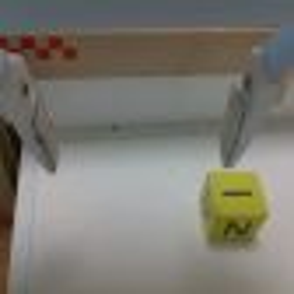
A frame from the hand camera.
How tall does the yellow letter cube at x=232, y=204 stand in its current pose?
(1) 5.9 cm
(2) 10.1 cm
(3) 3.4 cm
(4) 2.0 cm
3
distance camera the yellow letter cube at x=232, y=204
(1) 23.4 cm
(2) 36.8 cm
1
